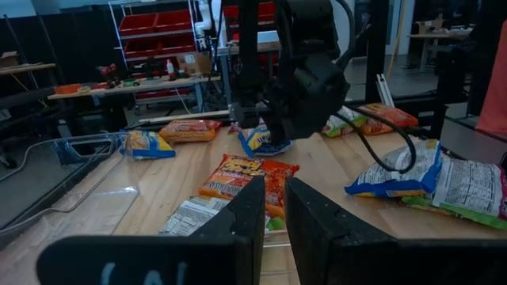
Operator: Sanity check: how long is the orange-red packet at (182, 130) really? Round it.
Robot: around 0.14 m
